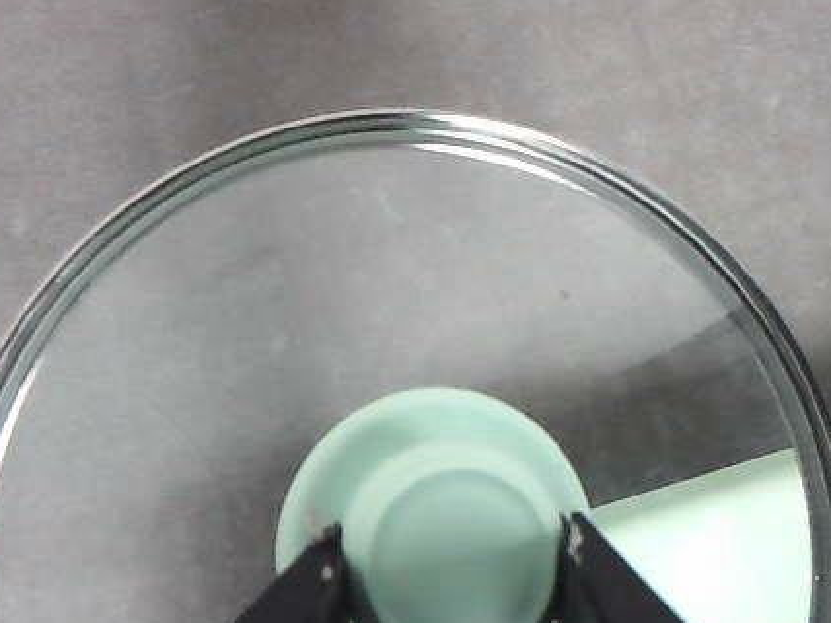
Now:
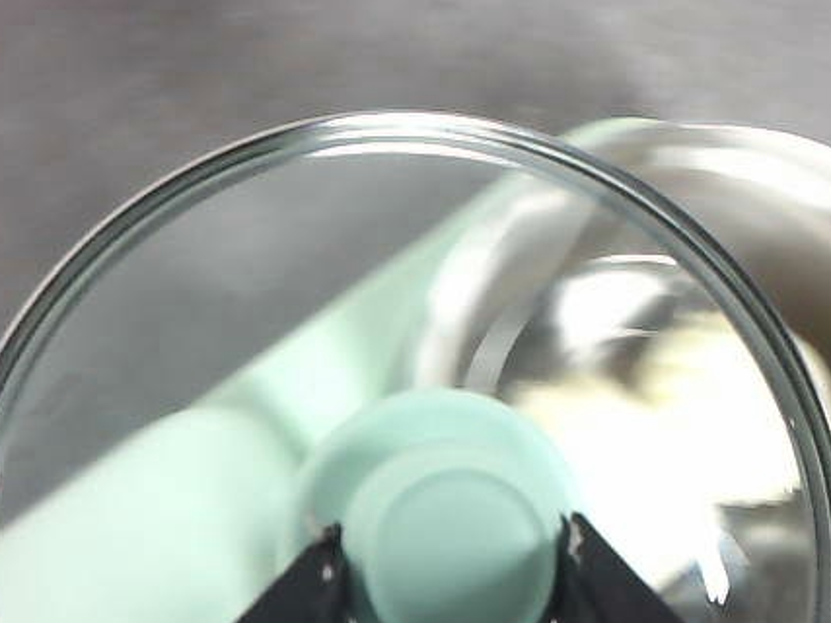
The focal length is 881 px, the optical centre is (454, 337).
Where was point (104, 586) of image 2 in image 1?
[748, 579]
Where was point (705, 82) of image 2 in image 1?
out of view
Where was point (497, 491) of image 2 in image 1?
moved
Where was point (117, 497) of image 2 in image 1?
[779, 506]
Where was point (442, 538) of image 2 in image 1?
moved
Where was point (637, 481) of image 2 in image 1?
out of view
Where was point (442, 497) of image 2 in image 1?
moved
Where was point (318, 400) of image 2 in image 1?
out of view
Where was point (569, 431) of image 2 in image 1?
out of view
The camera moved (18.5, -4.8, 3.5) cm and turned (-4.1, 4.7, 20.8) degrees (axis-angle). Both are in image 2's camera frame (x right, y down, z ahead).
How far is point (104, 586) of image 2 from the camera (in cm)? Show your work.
Same point in image 1: (748, 579)
Lens distortion: small
With the camera's turn undone = (748, 579) rotated by (4.1, -4.7, -20.8) degrees = (720, 406)
Shift in x = 720 - 104 = 616 px
Pixels from centre = 720 - 454 = 266 px
Depth = (focal length * move right - pixels from centre * move ahead) / shift = (881 * 18.5 - 266 * 3.5) / 616 = (16298.5 - 931) / 616 = 15367.5 / 616 = 24.9 cm
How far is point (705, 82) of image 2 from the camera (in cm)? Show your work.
Same point in image 1: out of view, so can't triangulate
Estimated depth ~ 38.8 cm
